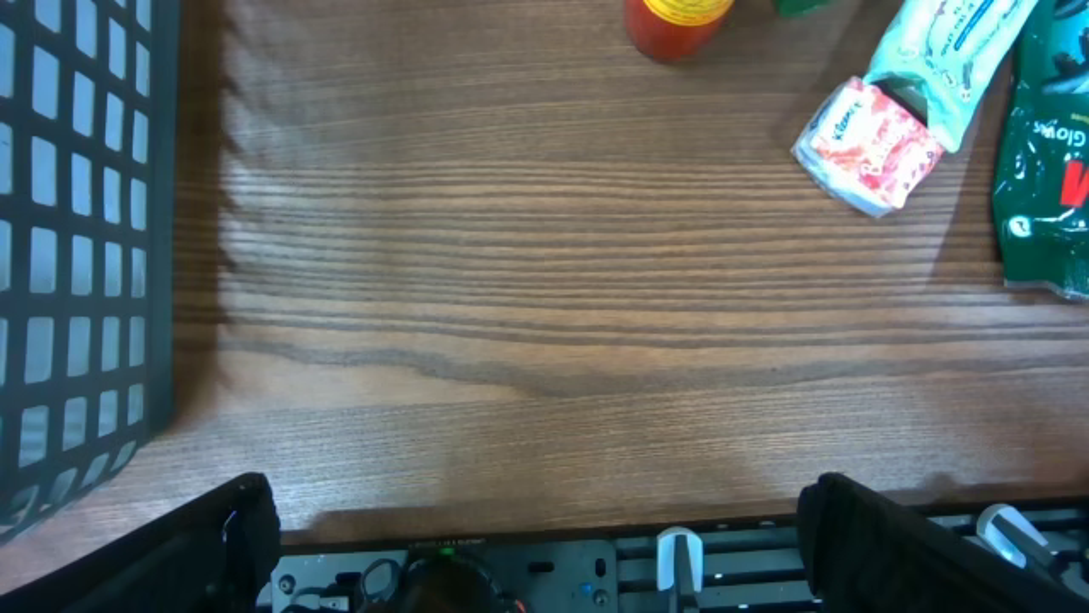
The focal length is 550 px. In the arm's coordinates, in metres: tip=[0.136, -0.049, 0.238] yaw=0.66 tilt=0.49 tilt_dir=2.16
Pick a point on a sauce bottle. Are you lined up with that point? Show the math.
Sauce bottle: pixel (671, 24)
Spot straight below the gripper: (531, 374)
Offset right in the image ≈ 0.075 m
Offset up in the image ≈ 0.198 m
Image right, in the arm's axes = (cos(yaw), sin(yaw)) = (cos(0.66), sin(0.66)) = (0.790, 0.613)
Image up, in the arm's axes = (-sin(yaw), cos(yaw)) = (-0.613, 0.790)
Move = offset right × image right + offset up × image up = 0.075 × (0.790, 0.613) + 0.198 × (-0.613, 0.790) = (-0.062, 0.202) m
New position = tip + move = (0.136, -0.049) + (-0.062, 0.202) = (0.074, 0.153) m
Distance to move = √((-0.062)² + 0.202²) = 0.211 m
Lined up (within 0.02 m)? 0.211 ≥ 0.02, so no
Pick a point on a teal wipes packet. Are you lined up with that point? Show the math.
Teal wipes packet: pixel (946, 40)
Spot straight below the gripper: (531, 374)
Offset right in the image ≈ 0.251 m
Offset up in the image ≈ 0.206 m
Image right, in the arm's axes = (cos(yaw), sin(yaw)) = (cos(0.66), sin(0.66)) = (0.790, 0.613)
Image up, in the arm's axes = (-sin(yaw), cos(yaw)) = (-0.613, 0.790)
Move = offset right × image right + offset up × image up = 0.251 × (0.790, 0.613) + 0.206 × (-0.613, 0.790) = (0.072, 0.317) m
New position = tip + move = (0.136, -0.049) + (0.072, 0.317) = (0.208, 0.268) m
Distance to move = √(0.072² + 0.317²) = 0.325 m
Lined up (within 0.02 m)? 0.325 ≥ 0.02, so no
